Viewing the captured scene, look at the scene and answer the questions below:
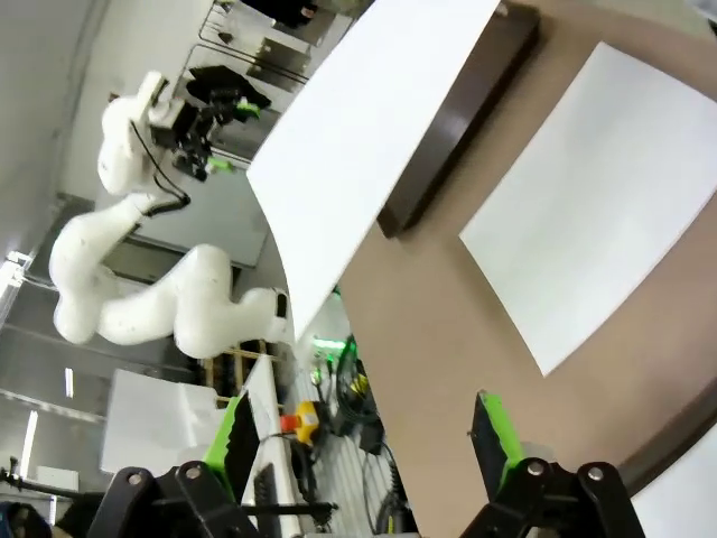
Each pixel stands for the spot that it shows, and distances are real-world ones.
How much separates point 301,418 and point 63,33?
12.131 ft

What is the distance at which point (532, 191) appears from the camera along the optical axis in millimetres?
404

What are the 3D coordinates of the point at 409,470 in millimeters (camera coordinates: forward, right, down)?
(465, 60, 237)

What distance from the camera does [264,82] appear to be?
359.8cm

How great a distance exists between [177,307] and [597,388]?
75.7 cm

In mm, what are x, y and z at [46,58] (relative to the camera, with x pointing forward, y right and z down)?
(2244, -2627, -1845)

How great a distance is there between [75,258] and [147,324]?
219 mm

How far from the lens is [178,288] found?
0.798 m

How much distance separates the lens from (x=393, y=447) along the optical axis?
50.0 centimetres

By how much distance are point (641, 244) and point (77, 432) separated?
323.3 cm

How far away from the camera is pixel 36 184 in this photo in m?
3.087

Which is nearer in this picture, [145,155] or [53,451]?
[145,155]

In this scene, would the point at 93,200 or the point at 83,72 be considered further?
the point at 93,200

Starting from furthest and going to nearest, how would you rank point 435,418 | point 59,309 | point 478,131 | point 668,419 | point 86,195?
point 86,195, point 59,309, point 478,131, point 435,418, point 668,419

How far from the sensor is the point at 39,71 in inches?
88.40

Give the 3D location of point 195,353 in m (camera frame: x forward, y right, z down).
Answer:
(0.757, -0.332, 0.148)

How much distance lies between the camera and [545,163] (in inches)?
15.51

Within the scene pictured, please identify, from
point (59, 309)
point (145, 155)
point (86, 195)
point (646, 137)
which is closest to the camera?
point (646, 137)

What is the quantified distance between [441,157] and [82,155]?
15.133ft

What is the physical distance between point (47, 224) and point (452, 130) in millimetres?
4860

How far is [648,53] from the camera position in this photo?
0.941ft

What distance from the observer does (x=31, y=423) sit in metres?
2.084

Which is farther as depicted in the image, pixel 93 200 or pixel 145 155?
pixel 93 200
